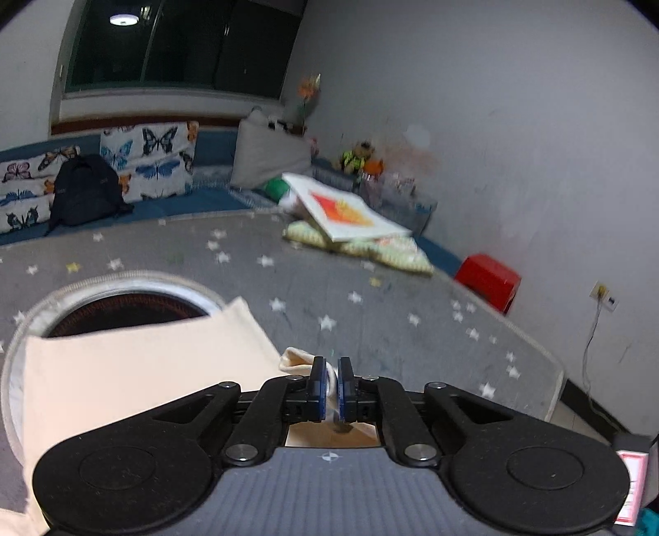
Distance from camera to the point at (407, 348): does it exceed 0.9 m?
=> No.
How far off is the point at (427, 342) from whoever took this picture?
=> 0.411 m.
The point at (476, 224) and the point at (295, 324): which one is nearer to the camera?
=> The point at (295, 324).
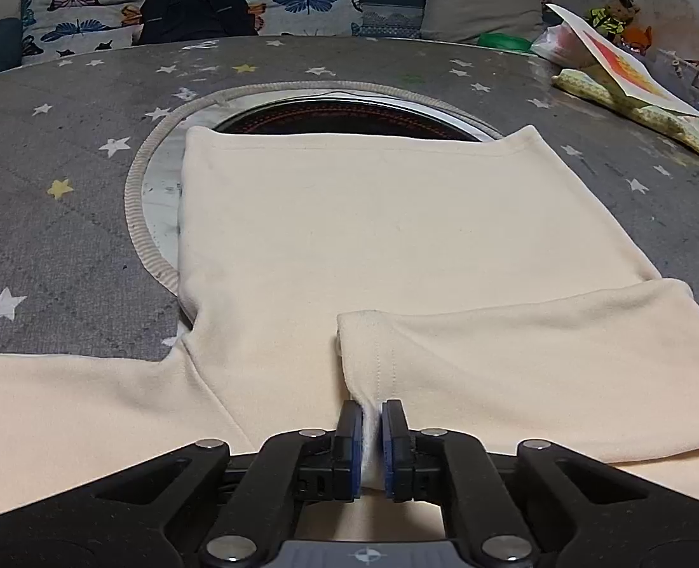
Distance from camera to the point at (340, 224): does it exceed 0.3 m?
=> No.
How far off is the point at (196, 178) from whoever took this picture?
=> 0.270 m.
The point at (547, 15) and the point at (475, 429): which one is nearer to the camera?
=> The point at (475, 429).
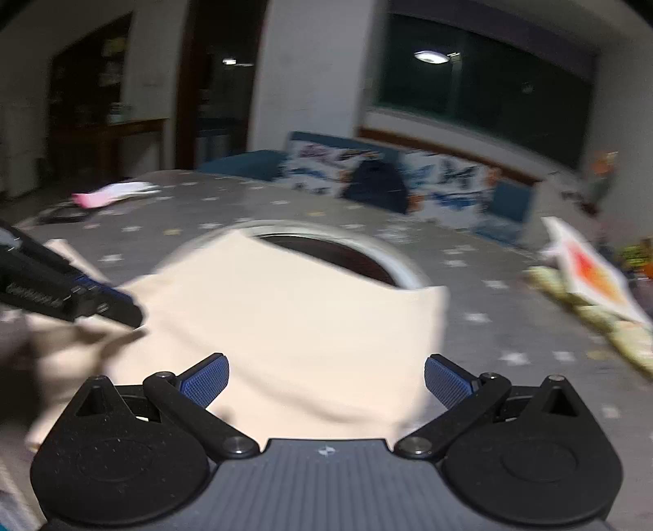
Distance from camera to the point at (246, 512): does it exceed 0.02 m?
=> Yes.
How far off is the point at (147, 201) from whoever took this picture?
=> 0.499 m.
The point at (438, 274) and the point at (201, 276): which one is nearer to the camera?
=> The point at (201, 276).
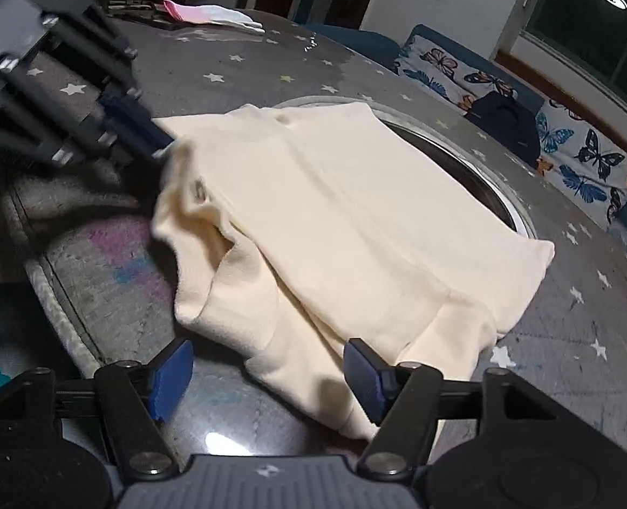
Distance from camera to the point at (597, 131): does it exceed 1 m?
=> Yes.
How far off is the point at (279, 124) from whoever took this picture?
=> 0.323 m.
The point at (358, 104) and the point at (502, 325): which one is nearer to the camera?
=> The point at (502, 325).
